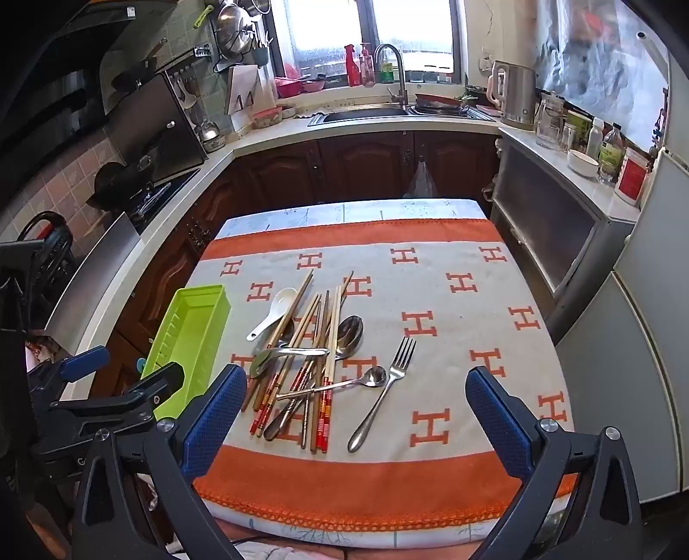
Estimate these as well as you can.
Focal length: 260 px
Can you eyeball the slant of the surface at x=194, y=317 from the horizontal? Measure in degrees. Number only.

3

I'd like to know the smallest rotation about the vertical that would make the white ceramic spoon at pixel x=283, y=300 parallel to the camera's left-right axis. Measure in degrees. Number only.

65

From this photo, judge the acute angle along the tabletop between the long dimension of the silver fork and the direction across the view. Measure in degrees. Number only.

60

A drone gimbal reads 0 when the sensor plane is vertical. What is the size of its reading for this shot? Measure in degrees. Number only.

45

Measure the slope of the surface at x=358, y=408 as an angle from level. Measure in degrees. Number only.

0

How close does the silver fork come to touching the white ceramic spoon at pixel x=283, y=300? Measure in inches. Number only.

7.3

